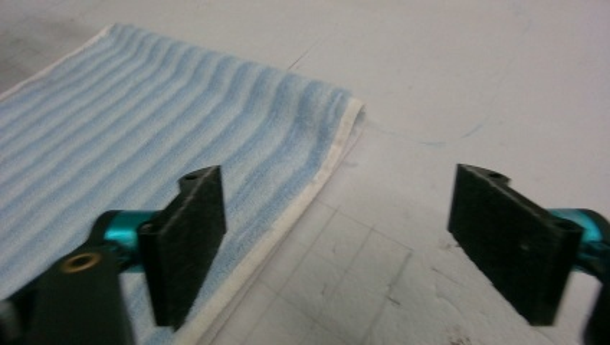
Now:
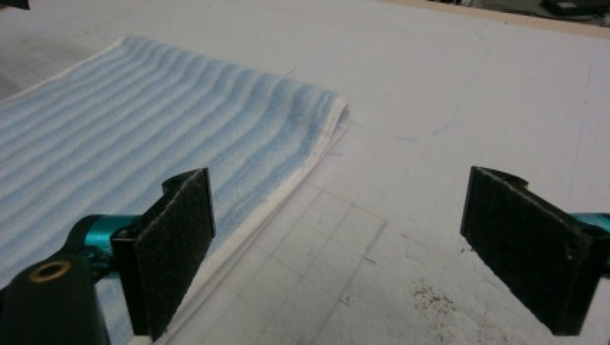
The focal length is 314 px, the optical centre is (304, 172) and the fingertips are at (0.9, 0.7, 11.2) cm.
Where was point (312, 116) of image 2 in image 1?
[322, 120]
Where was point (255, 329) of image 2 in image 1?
out of view
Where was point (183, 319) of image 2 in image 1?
out of view
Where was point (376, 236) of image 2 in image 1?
[400, 270]
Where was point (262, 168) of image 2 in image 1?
[266, 187]
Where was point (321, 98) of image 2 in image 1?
[332, 99]
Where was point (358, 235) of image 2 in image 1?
[380, 268]
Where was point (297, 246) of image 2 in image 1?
[308, 282]
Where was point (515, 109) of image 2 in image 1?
[561, 102]
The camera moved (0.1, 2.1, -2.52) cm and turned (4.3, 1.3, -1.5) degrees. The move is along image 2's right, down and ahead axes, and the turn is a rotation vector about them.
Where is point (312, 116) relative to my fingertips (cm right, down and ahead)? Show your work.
Same point in image 1: (322, 120)
Lens distortion: small
With the camera's turn undone = (322, 120) rotated by (-4.3, -1.3, 1.5) degrees = (316, 144)
Shift in y = 144 - 116 = 28 px
Pixels from centre = 144 - 172 = -28 px
Depth = (focal length * move down - pixels from centre * move ahead) / shift = (314 * 2.1 - (-28) * (-2.52)) / 28 = (659.4 - 70.56) / 28 = 588.84 / 28 = 21.0 cm
Right of the camera = (x - centre x) * depth / focal length = (312 - 304) * 21.0 / 314 = 0.5 cm
Down from the camera = (y - centre y) * depth / focal length = (116 - 172) * 21.0 / 314 = -3.7 cm
From the fingertips = (right, down, depth) - fingertips = (0.5, -3.7, 21.0) - (0.9, 0.7, 11.2) = (-0.4, -4.4, 9.8) cm
Would closing now pinch that exact spot? no
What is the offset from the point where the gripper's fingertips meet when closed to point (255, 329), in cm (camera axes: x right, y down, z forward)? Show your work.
Same point in image 1: out of view, so can't triangulate
Depth ≈ 13.1 cm
Right of the camera = (x - centre x) * depth / focal length = (255 - 304) * 13.1 / 314 = -2.0 cm
Down from the camera = (y - centre y) * depth / focal length = (329 - 172) * 13.1 / 314 = 6.5 cm
From the fingertips = (right, down, depth) - fingertips = (-2.0, 6.5, 13.1) - (0.9, 0.7, 11.2) = (-2.9, 5.8, 1.9) cm
Would closing now pinch that exact spot? no
